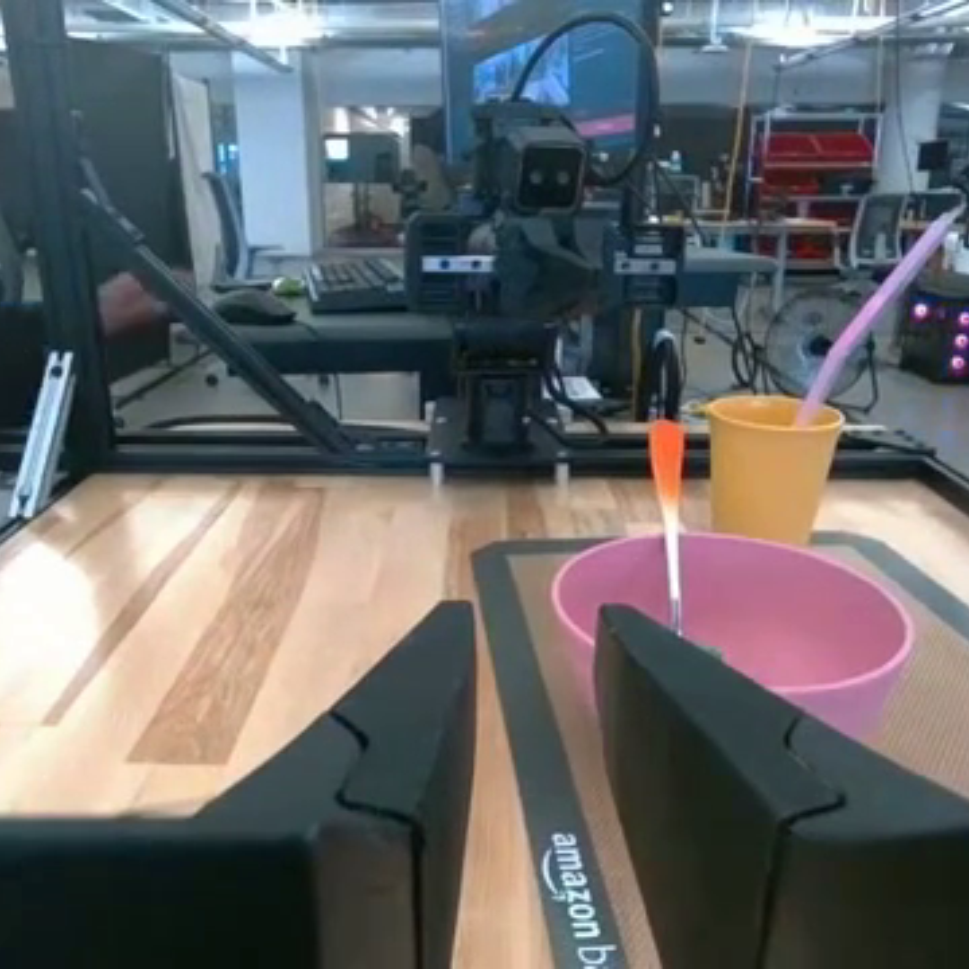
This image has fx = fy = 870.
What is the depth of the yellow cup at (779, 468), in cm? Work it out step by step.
Physical size ≈ 6.8 cm
Endpoints: (712, 457), (826, 476)
Size in pixels = √((826 − 712)² + (476 − 457)²) = 116 px
Distance from the camera = focal length × physical size ÷ size in pixels = 870 × 6.8 ÷ 116 = 51.0 cm
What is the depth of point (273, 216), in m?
4.825
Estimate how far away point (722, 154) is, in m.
4.980
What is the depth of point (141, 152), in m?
3.379
